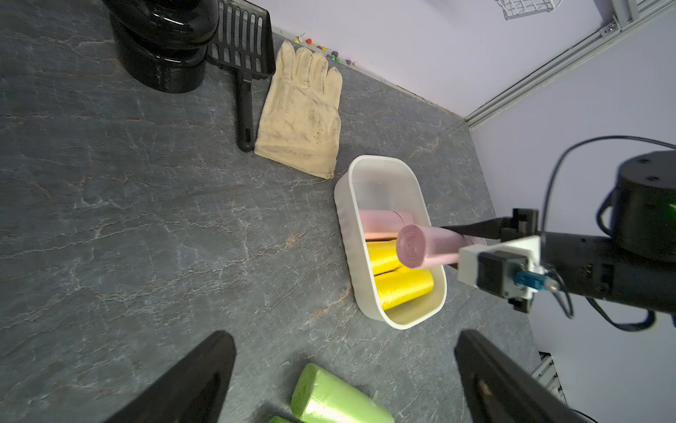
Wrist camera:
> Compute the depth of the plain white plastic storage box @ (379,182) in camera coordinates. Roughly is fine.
18 inches
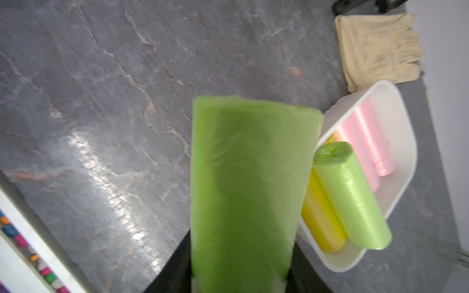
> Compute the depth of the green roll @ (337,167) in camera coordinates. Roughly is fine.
7 inches
